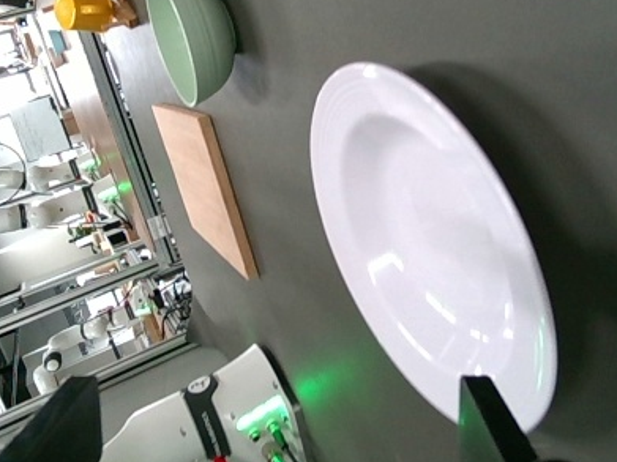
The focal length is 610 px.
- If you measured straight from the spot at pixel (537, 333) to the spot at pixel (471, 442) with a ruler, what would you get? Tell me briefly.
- About 138 mm apart.
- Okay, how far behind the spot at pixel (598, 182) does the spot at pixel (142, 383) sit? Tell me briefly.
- by 1279 mm
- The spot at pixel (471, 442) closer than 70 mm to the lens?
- no
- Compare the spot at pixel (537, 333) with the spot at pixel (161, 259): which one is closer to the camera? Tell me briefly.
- the spot at pixel (537, 333)
